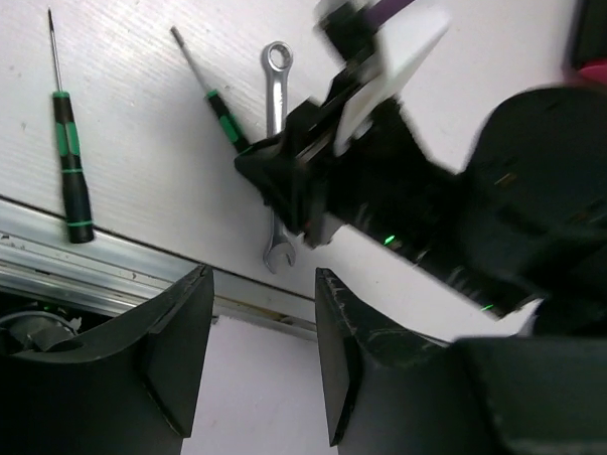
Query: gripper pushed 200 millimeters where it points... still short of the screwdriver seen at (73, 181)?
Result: nope
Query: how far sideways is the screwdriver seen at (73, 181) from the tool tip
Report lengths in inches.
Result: Estimate: 5.2 inches to the left.
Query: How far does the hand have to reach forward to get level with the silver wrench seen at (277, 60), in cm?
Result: 22.4 centimeters ahead.
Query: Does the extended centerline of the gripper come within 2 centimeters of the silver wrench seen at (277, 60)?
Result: nope
